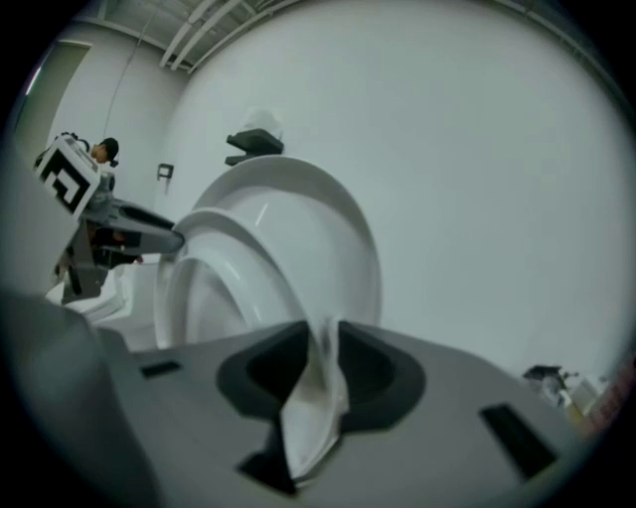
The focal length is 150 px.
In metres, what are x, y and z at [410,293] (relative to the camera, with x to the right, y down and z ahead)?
(0.196, 0.094, 0.294)

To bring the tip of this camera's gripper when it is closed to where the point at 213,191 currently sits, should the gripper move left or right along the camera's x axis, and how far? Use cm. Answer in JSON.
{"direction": "left", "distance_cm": 16.8}

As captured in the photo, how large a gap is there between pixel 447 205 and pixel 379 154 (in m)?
0.185

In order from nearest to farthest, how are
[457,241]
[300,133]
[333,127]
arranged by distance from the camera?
[457,241], [333,127], [300,133]

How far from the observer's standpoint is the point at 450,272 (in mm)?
257

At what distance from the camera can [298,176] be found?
0.174 m

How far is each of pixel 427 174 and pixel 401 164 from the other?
5.9 cm

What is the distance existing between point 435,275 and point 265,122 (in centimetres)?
58.6

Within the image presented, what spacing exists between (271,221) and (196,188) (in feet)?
2.438

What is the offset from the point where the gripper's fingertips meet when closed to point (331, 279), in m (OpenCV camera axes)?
(0.018, -0.020, 0.060)

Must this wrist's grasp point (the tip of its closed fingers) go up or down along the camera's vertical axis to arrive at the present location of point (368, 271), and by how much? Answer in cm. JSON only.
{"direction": "up", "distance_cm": 3.2}

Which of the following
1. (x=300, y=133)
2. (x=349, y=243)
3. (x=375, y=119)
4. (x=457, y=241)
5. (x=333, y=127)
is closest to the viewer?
(x=349, y=243)

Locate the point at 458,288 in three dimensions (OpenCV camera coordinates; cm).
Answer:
(29.5, 8.1, 25.1)

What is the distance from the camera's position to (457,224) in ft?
0.797

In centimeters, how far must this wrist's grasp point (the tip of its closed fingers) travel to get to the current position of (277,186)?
17.5

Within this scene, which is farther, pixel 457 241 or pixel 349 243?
pixel 457 241

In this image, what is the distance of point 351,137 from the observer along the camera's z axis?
0.306 meters

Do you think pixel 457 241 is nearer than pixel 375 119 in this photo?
Yes

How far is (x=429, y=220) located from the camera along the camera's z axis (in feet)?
0.872

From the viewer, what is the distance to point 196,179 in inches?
23.16

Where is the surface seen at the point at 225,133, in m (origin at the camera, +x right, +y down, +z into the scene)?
(-0.421, -0.511, 0.483)

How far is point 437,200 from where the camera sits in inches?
10.02

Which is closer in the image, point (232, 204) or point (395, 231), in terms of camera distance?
point (232, 204)

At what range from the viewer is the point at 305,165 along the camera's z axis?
15.5 centimetres

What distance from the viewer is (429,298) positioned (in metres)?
0.278

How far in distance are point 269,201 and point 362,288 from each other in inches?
6.52

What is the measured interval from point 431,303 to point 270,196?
377mm
